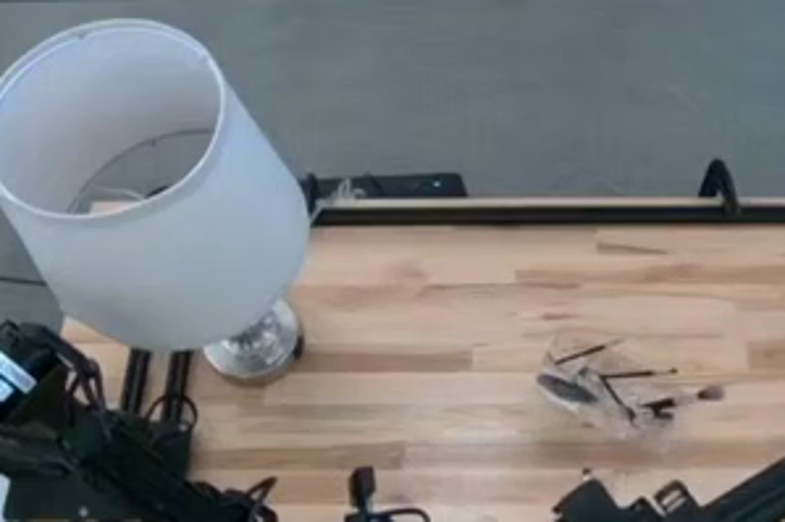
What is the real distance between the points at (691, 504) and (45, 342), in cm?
60.3
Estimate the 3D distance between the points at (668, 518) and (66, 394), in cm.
57.5
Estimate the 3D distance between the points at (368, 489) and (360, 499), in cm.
1.3
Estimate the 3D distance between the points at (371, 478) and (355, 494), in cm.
2.3
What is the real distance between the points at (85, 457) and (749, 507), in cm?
53.2
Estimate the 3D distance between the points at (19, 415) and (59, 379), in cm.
4.2
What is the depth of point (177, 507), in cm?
76.4
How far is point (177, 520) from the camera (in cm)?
76.9
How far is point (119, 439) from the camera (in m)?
0.697
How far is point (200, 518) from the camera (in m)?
0.786
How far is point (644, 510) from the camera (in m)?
0.841
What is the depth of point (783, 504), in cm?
64.2
